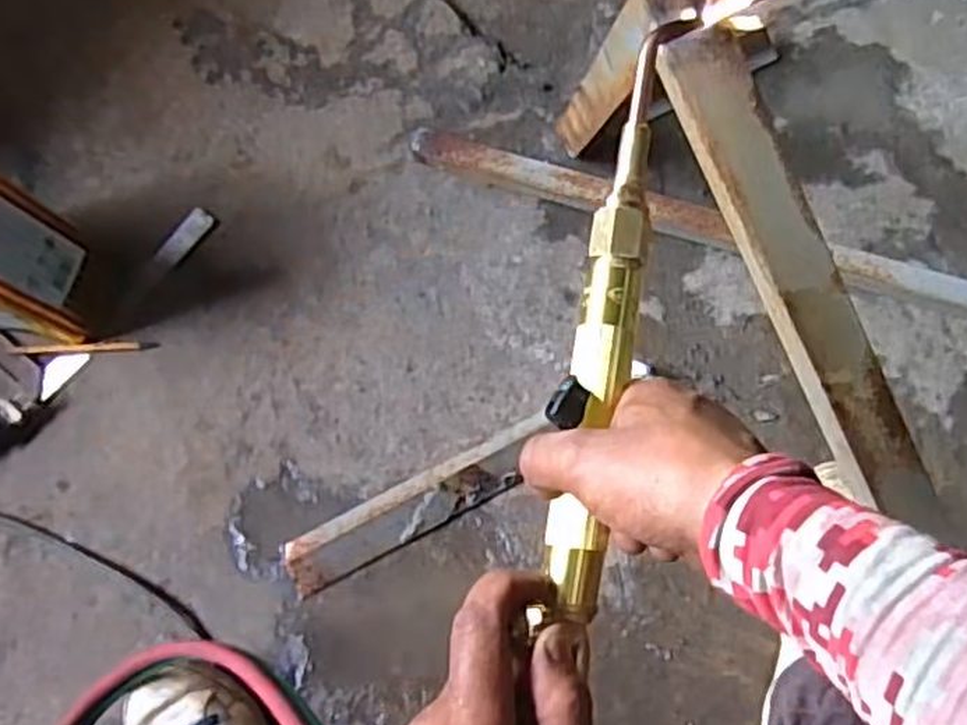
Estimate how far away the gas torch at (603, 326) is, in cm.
39.7
